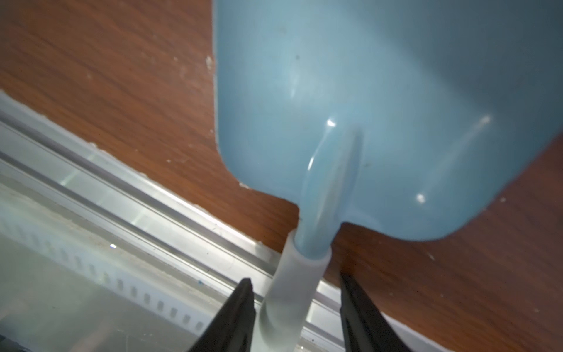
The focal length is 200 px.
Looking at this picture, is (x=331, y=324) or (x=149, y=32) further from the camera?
(x=331, y=324)

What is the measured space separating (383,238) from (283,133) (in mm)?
59

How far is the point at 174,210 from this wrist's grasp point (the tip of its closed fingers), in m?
0.07

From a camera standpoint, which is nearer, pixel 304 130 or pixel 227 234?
pixel 304 130

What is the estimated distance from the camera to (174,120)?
0.254ft

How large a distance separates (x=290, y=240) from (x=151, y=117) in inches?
2.84

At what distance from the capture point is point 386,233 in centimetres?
8.0

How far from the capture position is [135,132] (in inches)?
3.32

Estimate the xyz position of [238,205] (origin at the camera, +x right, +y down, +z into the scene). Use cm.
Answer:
(-2.1, 1.3, 9.1)

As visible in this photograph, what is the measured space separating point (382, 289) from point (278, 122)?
0.09 meters

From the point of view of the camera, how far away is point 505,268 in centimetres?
7.7

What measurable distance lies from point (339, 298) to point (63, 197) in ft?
0.54

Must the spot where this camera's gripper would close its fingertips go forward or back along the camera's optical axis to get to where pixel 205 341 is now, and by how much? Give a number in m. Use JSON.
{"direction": "back", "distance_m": 0.035}

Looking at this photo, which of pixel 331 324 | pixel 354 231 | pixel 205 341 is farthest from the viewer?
pixel 331 324

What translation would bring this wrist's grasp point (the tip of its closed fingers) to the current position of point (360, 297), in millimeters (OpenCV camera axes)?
(24, -7, -19)

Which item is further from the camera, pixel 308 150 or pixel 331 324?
pixel 331 324

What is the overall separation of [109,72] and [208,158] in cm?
4.6

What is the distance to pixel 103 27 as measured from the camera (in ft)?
0.22

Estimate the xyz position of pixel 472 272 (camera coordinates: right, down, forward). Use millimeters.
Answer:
(77, 37, 81)

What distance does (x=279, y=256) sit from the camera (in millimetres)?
100

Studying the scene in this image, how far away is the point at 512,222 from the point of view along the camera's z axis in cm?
6.9

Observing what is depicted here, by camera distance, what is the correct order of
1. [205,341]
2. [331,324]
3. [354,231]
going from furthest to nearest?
[331,324], [354,231], [205,341]

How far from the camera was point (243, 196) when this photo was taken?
0.09 m

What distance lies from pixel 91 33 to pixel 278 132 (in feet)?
0.24

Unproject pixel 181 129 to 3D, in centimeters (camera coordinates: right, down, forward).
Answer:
(-4.1, -1.7, 7.9)

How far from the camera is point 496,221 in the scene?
0.231 ft

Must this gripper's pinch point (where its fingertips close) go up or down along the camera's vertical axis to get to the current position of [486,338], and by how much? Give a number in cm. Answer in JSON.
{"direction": "down", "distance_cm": 2.0}
